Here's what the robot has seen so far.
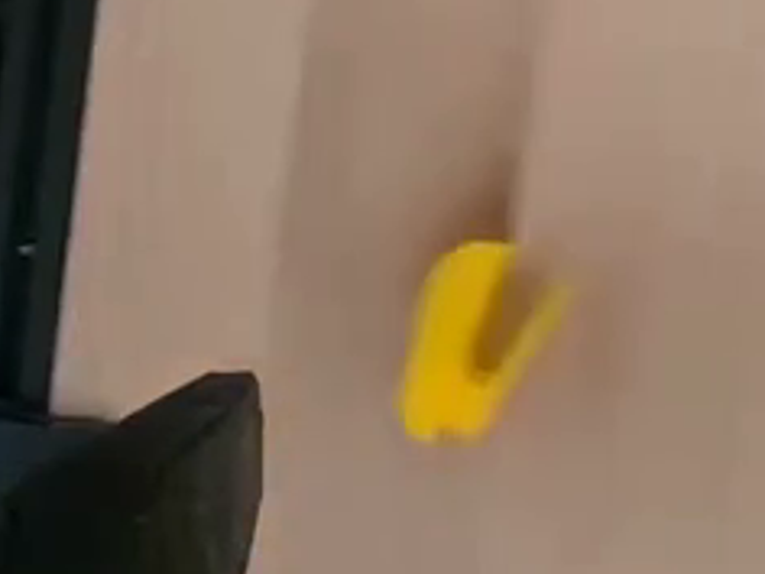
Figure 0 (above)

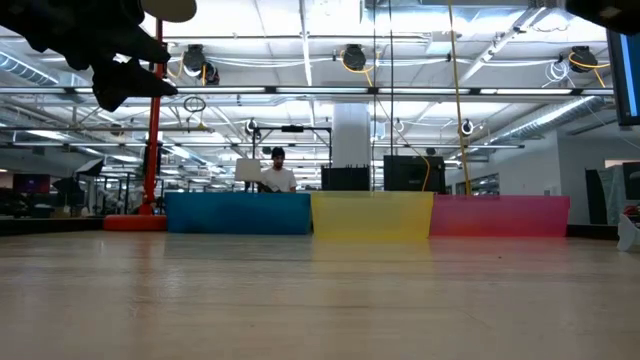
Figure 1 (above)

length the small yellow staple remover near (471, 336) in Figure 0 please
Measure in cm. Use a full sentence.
In the real world, the longest dimension of the small yellow staple remover near (471, 336) in Figure 0 is about 3.8 centimeters.
